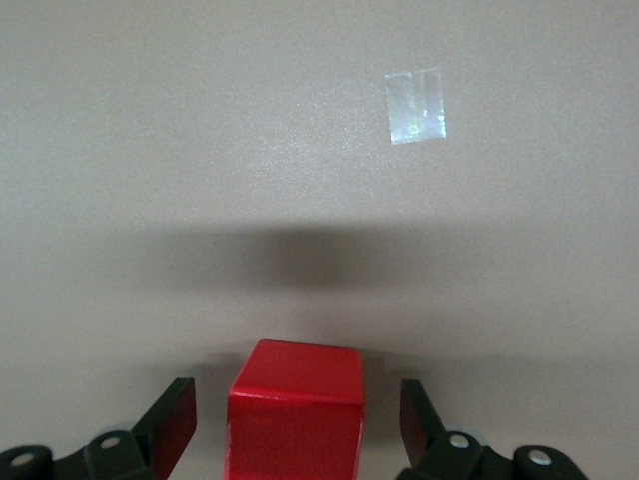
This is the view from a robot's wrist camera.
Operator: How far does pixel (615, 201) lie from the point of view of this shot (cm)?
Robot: about 17.0 centimeters
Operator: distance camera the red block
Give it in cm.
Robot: about 13.4 centimeters
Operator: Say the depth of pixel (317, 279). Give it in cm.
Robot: about 17.8 centimeters
